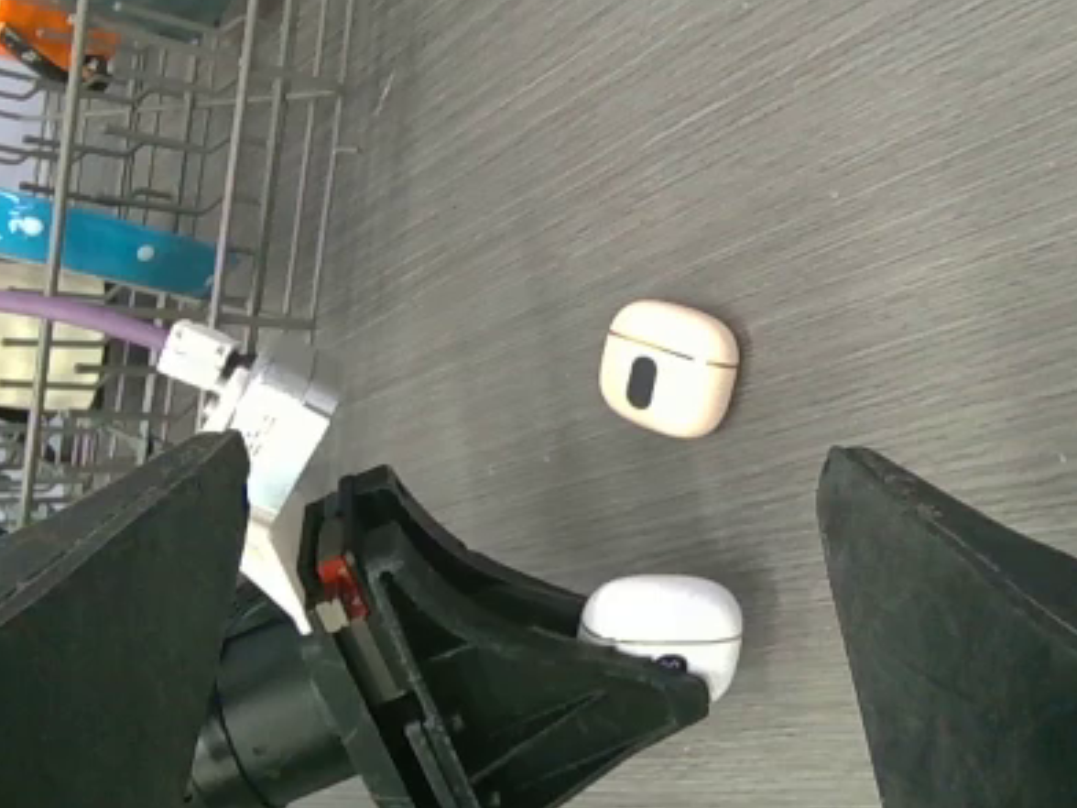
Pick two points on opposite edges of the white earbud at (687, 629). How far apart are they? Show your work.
Real size ~ 4.8 cm
Endpoints: (603, 588), (738, 655)
Size in pixels = sqrt((738 - 603)**2 + (655 - 588)**2) = 151 px
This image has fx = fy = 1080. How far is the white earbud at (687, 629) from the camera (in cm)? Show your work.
Distance = focal length * real size / size in pixels = 1080 * 4.8 / 151 = 34.3 cm
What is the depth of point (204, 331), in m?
0.315
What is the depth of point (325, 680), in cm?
29.1
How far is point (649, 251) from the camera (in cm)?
40.9
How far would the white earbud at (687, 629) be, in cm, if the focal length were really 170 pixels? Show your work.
Distance = focal length * real size / size in pixels = 170 * 4.8 / 151 = 5.4 cm
